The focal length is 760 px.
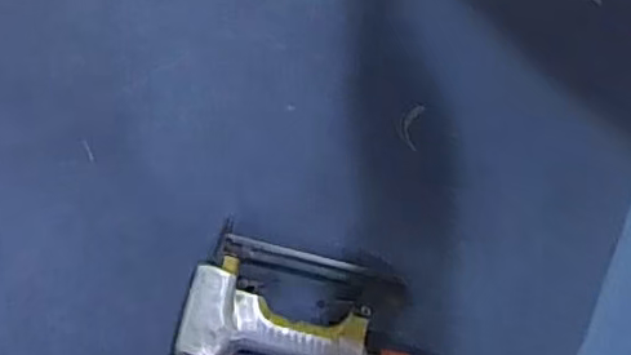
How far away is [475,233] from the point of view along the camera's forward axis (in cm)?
76.1

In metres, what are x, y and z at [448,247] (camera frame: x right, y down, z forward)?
(0.128, 0.067, 0.756)

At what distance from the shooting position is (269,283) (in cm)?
73.2

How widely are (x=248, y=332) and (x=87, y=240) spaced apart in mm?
186

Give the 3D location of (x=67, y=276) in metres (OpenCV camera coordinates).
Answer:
(-0.244, 0.098, 0.744)

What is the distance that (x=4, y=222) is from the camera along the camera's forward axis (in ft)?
2.449

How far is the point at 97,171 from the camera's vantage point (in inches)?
29.54

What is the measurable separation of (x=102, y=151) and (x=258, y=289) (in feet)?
0.680

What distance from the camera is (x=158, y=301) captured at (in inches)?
29.04

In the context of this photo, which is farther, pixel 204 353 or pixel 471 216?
pixel 471 216

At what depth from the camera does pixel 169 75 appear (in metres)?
0.755

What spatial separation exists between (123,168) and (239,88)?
0.141 metres

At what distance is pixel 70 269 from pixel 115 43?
0.757 ft

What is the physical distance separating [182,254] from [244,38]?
222 millimetres

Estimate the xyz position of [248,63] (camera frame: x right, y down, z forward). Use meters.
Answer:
(-0.067, -0.113, 0.750)

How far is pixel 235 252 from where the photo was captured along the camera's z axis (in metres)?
0.723

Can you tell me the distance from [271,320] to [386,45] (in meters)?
0.288

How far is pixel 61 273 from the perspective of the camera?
74.4 cm

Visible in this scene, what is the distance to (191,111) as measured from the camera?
751 mm
